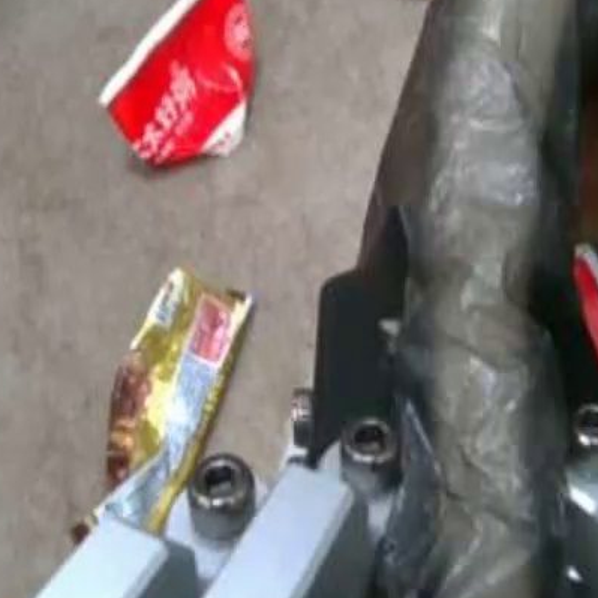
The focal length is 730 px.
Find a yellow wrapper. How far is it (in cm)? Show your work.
Position in the image: (171, 379)
Opposite edges: (111, 397), (207, 431)
Apparent size = √((207 − 111)² + (431 − 397)²) = 102 px
True size ≈ 6.8 cm
Depth = focal length × true size ÷ apparent size = 730 × 6.8 ÷ 102 = 48.7 cm
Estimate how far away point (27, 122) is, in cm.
67.4
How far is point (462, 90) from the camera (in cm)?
12.8
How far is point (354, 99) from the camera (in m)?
0.700
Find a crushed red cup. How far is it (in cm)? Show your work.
Position in the image: (176, 98)
Opposite edges: (131, 148), (251, 28)
Apparent size = √((251 − 131)² + (148 − 28)²) = 170 px
True size ≈ 14.6 cm
Depth = focal length × true size ÷ apparent size = 730 × 14.6 ÷ 170 = 62.7 cm
